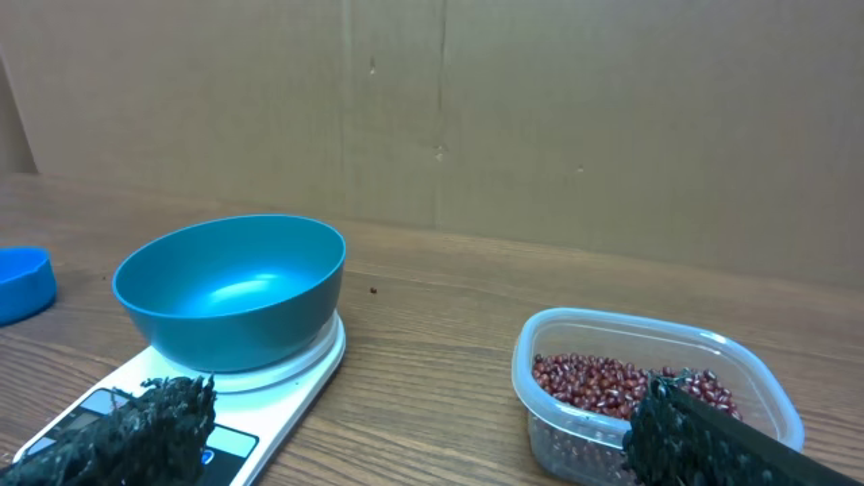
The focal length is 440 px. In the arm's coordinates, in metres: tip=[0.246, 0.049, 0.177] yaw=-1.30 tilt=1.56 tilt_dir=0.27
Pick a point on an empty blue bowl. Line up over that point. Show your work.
Empty blue bowl: at (231, 286)
Going straight down, the gripper lands: below the image
Gap right in the image ≈ -0.178 m
Gap up in the image ≈ 0.272 m
Image right, in the arm's axes = (cos(yaw), sin(yaw)) = (cos(-1.30), sin(-1.30)) = (0.267, -0.964)
Image up, in the arm's axes = (-sin(yaw), cos(yaw)) = (0.964, 0.267)
Move = gap right × image right + gap up × image up = -0.178 × (0.267, -0.964) + 0.272 × (0.964, 0.267) = (0.215, 0.244) m
Target = tip + move = (0.246, 0.049) + (0.215, 0.244) = (0.461, 0.293) m
Length of the move = √(0.215² + 0.244²) = 0.325 m
Already lined up (within 0.02 m)? 0.325 ≥ 0.02, so no
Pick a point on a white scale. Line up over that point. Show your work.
White scale: at (289, 416)
Going straight down, the gripper lands: below the image
Gap right in the image ≈ -0.091 m
Gap up in the image ≈ 0.149 m
Image right, in the arm's axes = (cos(yaw), sin(yaw)) = (cos(-1.30), sin(-1.30)) = (0.267, -0.964)
Image up, in the arm's axes = (-sin(yaw), cos(yaw)) = (0.964, 0.267)
Move = gap right × image right + gap up × image up = -0.091 × (0.267, -0.964) + 0.149 × (0.964, 0.267) = (0.119, 0.128) m
Target = tip + move = (0.246, 0.049) + (0.119, 0.128) = (0.365, 0.177) m
Length of the move = √(0.119² + 0.128²) = 0.175 m
Already lined up (within 0.02 m)? 0.175 ≥ 0.02, so no
